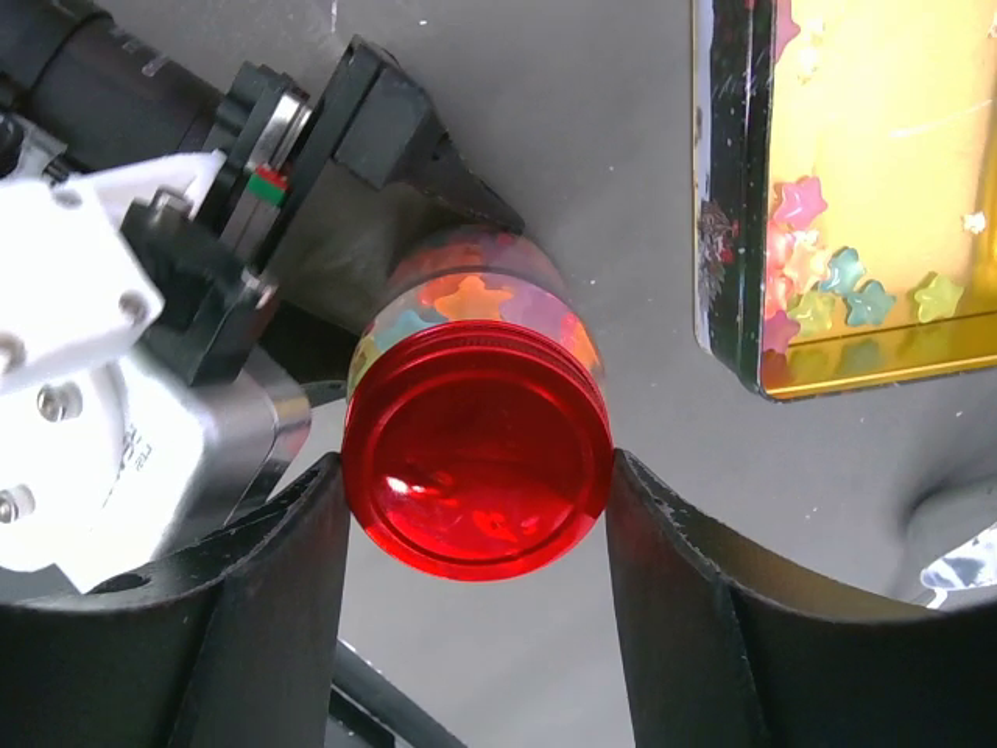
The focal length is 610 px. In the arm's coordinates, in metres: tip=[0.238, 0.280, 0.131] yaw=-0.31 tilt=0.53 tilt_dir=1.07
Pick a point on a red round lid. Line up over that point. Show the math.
Red round lid: at (479, 443)
Spot straight below the gripper: (483, 461)
Gap right in the image ≈ -0.002 m
Gap up in the image ≈ 0.009 m
Image right, in the arm's axes = (cos(yaw), sin(yaw)) = (cos(-0.31), sin(-0.31)) = (0.952, -0.305)
Image up, in the arm's axes = (-sin(yaw), cos(yaw)) = (0.305, 0.952)
Move = gap right × image right + gap up × image up = -0.002 × (0.952, -0.305) + 0.009 × (0.305, 0.952) = (0.001, 0.009) m
Goal = tip + move = (0.238, 0.280) + (0.001, 0.009) = (0.239, 0.289) m
Length of the move = √(0.001² + 0.009²) = 0.009 m
Lined up before moving (within 0.02 m)? 0.009 < 0.02, so yes
